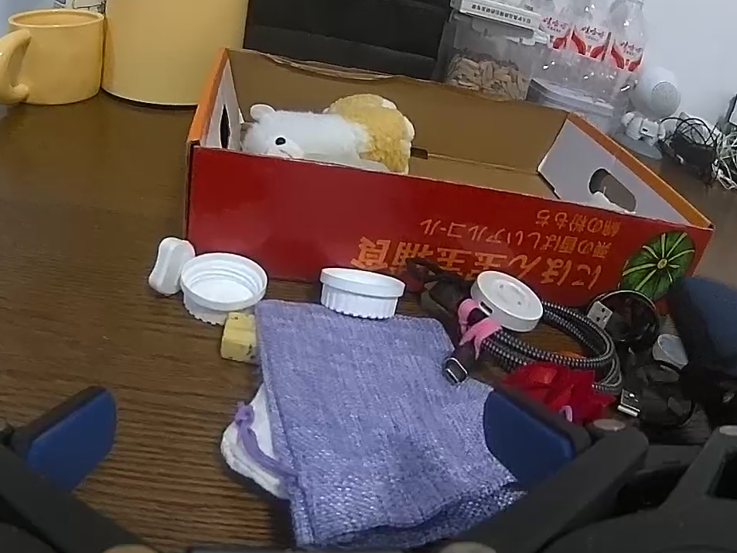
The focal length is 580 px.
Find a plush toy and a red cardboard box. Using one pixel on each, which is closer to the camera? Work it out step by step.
Plush toy: pixel (362, 131), depth ≈ 38.9 cm
Red cardboard box: pixel (533, 156), depth ≈ 51.5 cm
Depths: 38.9 < 51.5
Closer to the camera: plush toy
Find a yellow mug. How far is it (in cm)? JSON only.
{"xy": [48, 58], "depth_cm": 46.3}
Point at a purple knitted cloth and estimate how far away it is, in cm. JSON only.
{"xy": [383, 446], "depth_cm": 18.4}
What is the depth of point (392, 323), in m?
0.27
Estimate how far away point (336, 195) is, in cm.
27.6
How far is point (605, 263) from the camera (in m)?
0.31
